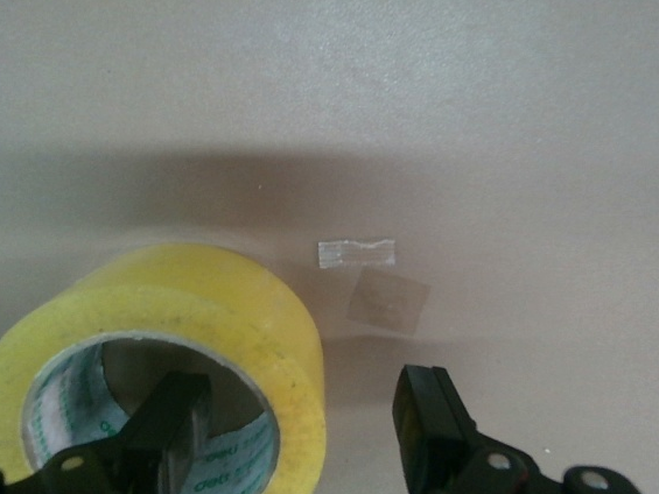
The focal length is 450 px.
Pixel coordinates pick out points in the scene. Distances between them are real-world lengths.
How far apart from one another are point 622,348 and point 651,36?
12.8cm

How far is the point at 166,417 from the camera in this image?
4.91 inches

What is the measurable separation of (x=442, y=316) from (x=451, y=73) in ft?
0.317

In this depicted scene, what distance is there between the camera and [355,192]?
0.574 feet

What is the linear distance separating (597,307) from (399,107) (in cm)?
12.0

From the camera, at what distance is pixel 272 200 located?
0.175 m

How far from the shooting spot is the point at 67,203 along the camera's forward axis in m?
0.174

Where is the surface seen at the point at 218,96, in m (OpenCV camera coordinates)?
(-0.041, -0.055, 0.164)

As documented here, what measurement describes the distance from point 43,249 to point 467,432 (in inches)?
6.59

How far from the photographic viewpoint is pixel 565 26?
0.161m

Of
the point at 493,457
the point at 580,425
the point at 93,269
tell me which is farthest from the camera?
the point at 580,425

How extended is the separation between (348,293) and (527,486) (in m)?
0.098

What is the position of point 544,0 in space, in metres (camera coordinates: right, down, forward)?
(0.077, -0.089, 0.158)

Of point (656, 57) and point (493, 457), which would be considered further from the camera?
point (656, 57)

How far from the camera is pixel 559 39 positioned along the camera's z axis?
0.531ft

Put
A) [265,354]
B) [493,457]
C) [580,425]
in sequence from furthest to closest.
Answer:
[580,425], [265,354], [493,457]

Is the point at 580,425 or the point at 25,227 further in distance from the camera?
the point at 580,425

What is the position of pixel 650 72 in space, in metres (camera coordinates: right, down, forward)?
(0.121, -0.066, 0.166)

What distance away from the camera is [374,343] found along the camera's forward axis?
0.192 m

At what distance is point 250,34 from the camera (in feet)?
0.521

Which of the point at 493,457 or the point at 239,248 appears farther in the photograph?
the point at 239,248

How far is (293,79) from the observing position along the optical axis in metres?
0.163

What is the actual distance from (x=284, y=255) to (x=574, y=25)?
13.9cm
